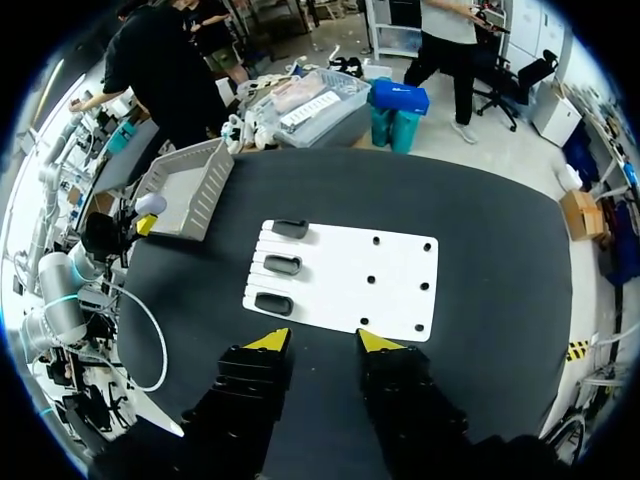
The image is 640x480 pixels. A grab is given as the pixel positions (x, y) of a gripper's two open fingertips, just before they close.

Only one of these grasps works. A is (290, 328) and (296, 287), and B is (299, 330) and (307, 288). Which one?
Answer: A

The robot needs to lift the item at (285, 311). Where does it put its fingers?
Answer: [[274, 319], [281, 288]]

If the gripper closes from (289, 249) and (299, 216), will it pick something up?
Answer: Yes

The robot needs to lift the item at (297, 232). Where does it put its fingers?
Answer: [[289, 245], [297, 219]]

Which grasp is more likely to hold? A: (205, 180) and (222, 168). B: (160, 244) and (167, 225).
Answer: B

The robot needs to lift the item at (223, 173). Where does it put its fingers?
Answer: [[162, 244], [170, 225]]

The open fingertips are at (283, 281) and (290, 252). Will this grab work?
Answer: Yes

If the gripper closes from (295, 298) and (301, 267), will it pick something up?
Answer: No

